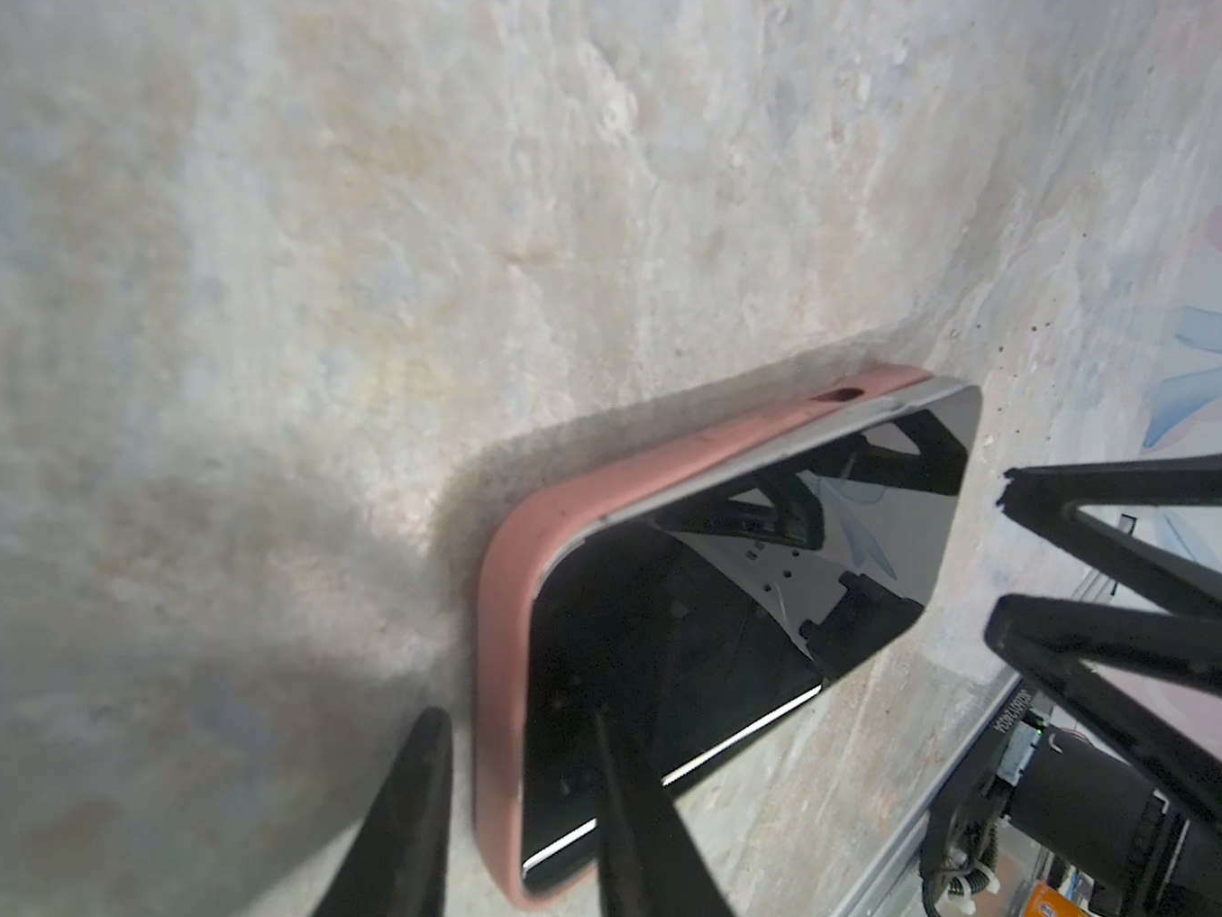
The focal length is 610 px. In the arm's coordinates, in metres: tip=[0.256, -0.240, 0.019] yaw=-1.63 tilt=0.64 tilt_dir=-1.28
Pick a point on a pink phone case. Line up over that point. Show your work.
Pink phone case: at (502, 635)
Spot straight below the gripper: (516, 743)
Offset right in the picture ≈ -0.002 m
Offset up in the picture ≈ 0.019 m
Picture right, in the arm's axes = (cos(yaw), sin(yaw)) = (cos(-1.63), sin(-1.63)) = (-0.059, -0.998)
Picture up, in the arm's axes = (-sin(yaw), cos(yaw)) = (0.998, -0.059)
Move = offset right × picture right + offset up × picture up = -0.002 × (-0.059, -0.998) + 0.019 × (0.998, -0.059) = (0.019, 0.001) m
Target = tip + move = (0.256, -0.240) + (0.019, 0.001) = (0.275, -0.239) m
Length of the move = √(0.019² + 0.001²) = 0.019 m
Lined up before the move (within 0.02 m)? 0.019 < 0.02, so yes
